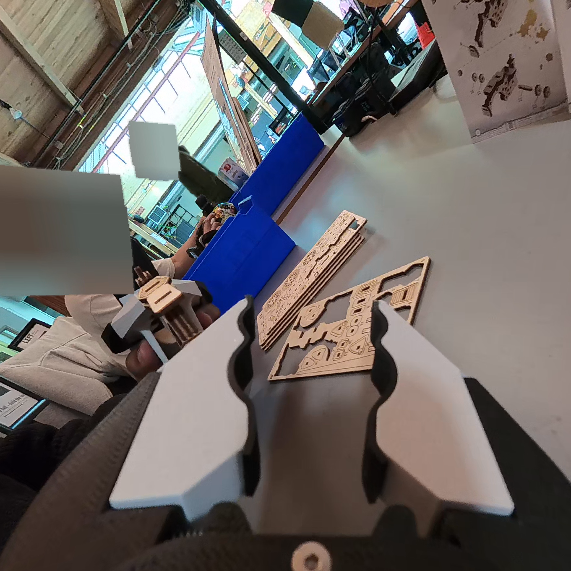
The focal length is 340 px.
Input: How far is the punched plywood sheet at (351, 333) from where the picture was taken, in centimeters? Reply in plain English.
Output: Looking through the camera, the punched plywood sheet at (351, 333) is about 25 cm away.
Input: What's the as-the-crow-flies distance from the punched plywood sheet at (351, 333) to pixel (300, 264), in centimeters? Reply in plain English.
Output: The punched plywood sheet at (351, 333) and pixel (300, 264) sit about 20 cm from each other.
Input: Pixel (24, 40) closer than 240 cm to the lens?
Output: No.
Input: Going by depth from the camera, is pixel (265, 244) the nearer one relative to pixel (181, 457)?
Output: No.
